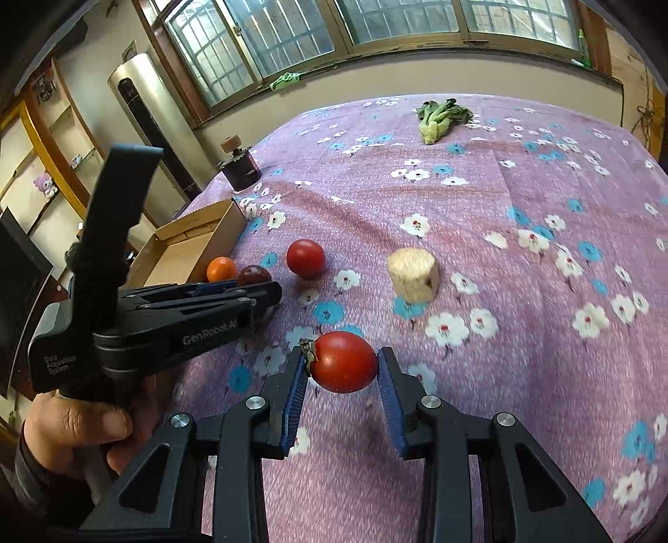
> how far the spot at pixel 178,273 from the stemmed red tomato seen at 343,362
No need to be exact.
The Euclidean distance from the spot at pixel 178,273 to the stemmed red tomato seen at 343,362 measures 289 millimeters.
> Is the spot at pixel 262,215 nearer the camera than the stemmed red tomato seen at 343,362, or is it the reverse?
Of the stemmed red tomato seen at 343,362 and the spot at pixel 262,215, the one nearer the lens is the stemmed red tomato seen at 343,362.
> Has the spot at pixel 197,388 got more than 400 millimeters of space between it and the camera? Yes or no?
no
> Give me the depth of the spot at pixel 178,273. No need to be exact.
The spot at pixel 178,273 sits 293 millimeters from the camera.
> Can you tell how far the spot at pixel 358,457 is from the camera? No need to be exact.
In this image, the depth of the spot at pixel 358,457 is roughly 118 millimeters.
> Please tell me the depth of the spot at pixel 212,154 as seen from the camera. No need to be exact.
The spot at pixel 212,154 sits 1761 millimeters from the camera.
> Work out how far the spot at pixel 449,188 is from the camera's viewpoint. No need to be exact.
Seen from the camera, the spot at pixel 449,188 lies at a depth of 219 millimeters.
